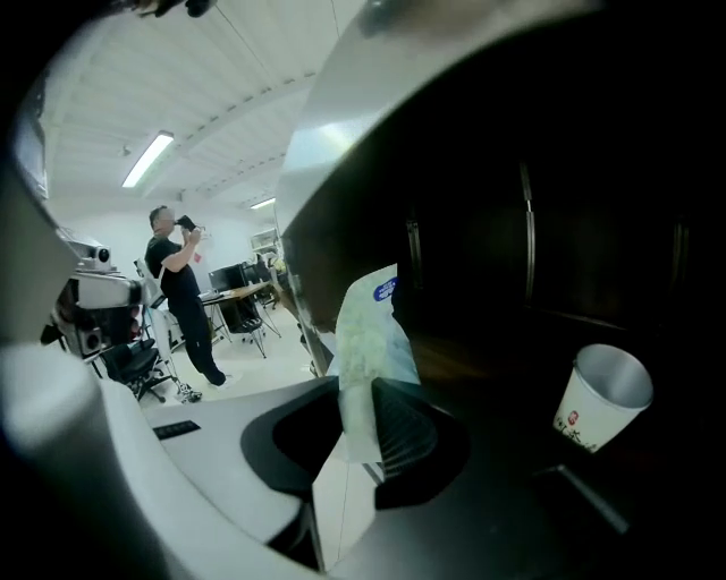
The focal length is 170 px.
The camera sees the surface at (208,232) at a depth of 263 cm.
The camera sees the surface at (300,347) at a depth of 180 cm.
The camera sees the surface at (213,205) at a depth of 269 cm.
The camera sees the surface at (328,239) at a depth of 41 cm.
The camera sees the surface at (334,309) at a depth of 44 cm.
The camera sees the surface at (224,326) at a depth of 230 cm.
